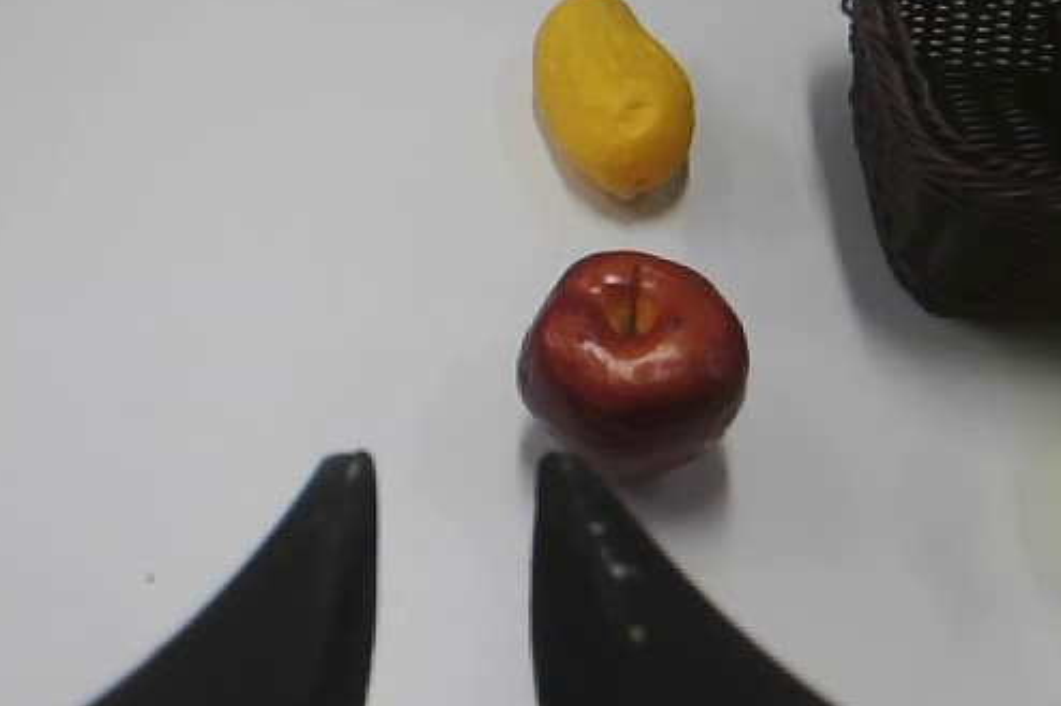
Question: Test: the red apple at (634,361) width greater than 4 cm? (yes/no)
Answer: yes

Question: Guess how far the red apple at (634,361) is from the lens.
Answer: approximately 12.5 in

